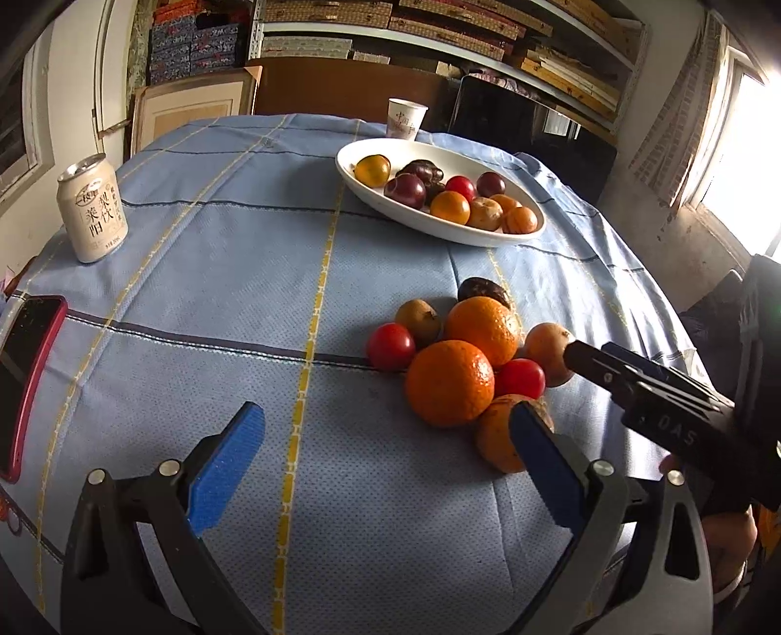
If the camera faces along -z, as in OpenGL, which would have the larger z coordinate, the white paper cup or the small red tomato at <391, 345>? The small red tomato.
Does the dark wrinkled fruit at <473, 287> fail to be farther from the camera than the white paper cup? Yes.
